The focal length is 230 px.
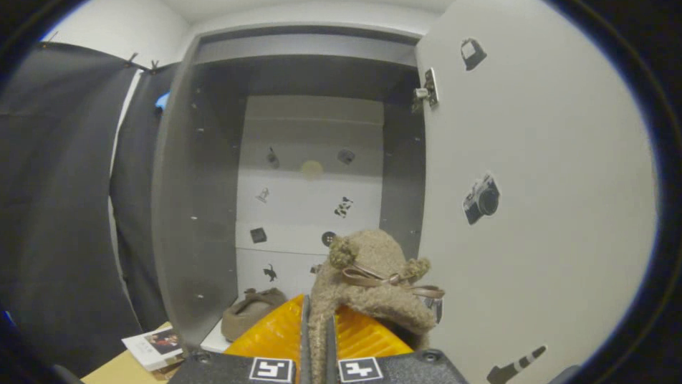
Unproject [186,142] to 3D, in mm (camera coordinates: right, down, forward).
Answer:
(-229, -91, 284)

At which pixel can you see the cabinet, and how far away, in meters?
(185, 216), 0.293 meters

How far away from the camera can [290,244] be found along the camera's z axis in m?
0.531

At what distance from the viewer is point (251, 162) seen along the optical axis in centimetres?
52.3

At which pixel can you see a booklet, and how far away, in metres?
(155,347), 0.334 metres

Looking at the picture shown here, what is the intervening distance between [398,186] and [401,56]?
0.278 meters

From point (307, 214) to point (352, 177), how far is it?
14.6 centimetres

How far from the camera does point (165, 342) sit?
377mm

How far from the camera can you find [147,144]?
2.092 ft

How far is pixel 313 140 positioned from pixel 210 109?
25.8 cm

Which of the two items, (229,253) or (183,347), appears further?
(229,253)

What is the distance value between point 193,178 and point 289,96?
13.55 inches

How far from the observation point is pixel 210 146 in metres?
0.363

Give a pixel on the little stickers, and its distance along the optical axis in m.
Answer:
(343, 207), 0.545 m

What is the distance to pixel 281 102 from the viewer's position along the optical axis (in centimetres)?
52.4

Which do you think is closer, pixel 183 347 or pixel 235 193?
pixel 183 347

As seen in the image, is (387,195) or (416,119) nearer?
(416,119)

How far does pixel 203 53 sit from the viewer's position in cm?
26.4

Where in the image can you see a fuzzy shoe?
[375, 281]

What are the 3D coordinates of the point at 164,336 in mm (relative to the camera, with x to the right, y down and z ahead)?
(-534, 514, 407)

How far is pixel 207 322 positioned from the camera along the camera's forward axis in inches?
12.28
